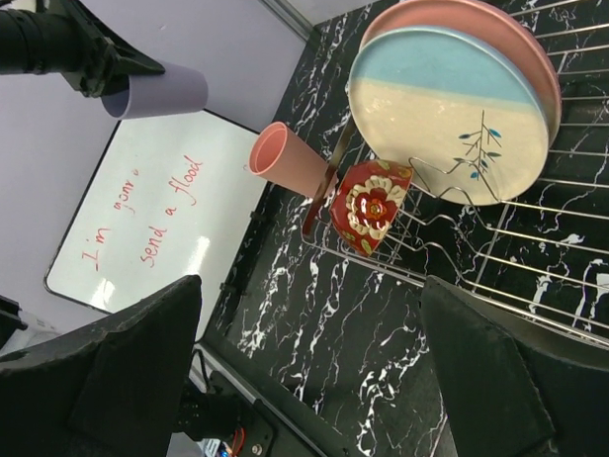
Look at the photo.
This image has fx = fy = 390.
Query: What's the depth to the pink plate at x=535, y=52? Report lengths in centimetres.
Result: 28.7 cm.
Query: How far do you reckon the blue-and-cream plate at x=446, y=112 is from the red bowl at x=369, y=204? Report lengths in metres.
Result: 0.113 m.
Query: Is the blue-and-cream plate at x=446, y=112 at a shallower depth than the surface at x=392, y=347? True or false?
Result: True.
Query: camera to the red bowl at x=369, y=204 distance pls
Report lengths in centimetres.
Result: 39.7 cm.
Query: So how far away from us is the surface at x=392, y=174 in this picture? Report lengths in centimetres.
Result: 40.3 cm.
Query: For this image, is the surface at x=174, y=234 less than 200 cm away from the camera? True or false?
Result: True.
